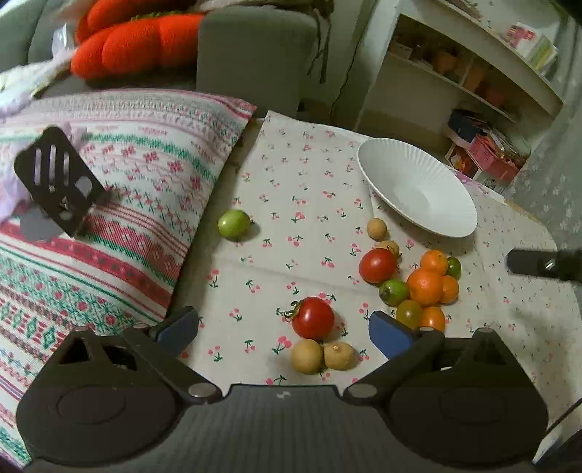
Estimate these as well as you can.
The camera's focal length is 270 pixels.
Locate a red tomato with one point. If something is missing from the image, reply "None". Answer: [378, 265]
Is pixel [339, 38] in excess of 2 m from the lens? Answer: No.
Find the lone green tomato. Give the pixel, then the depth in metres. If something is missing from the image, reply "None". Answer: [235, 224], 0.278 m
